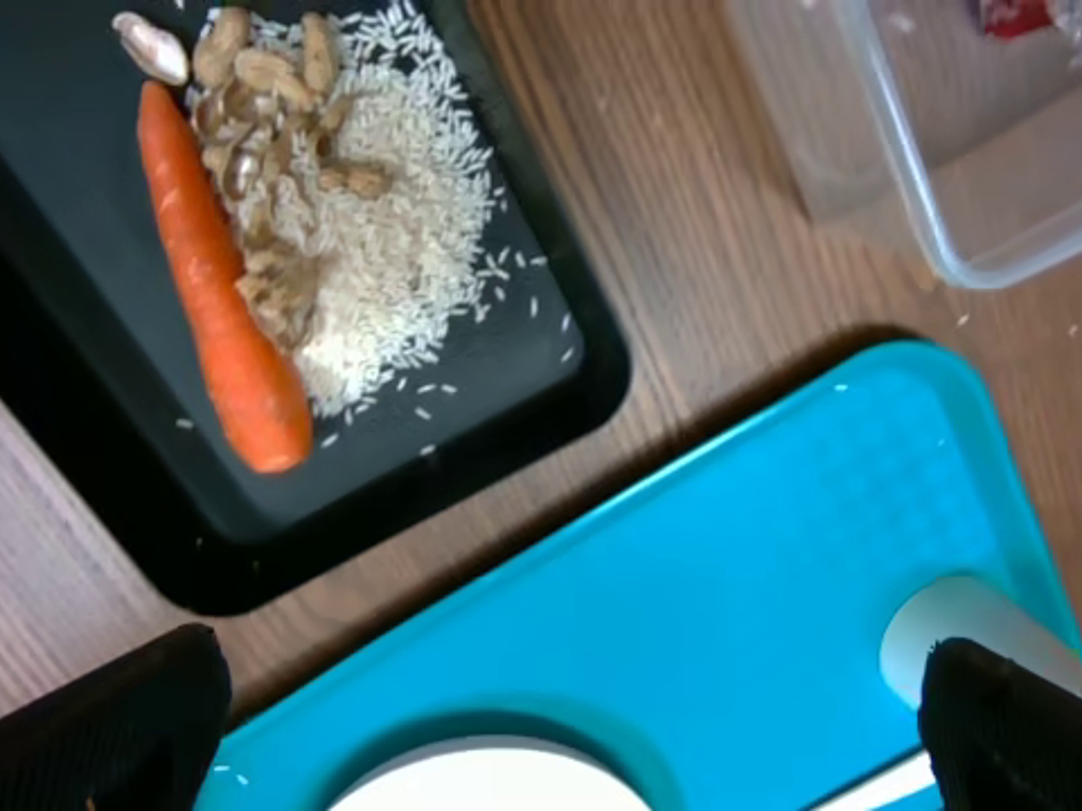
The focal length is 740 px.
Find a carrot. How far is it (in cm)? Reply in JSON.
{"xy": [215, 284], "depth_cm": 24.3}
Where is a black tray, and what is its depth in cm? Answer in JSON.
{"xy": [57, 269], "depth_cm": 25.5}
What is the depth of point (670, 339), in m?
0.30
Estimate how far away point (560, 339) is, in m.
0.29
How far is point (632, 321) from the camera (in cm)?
30.1
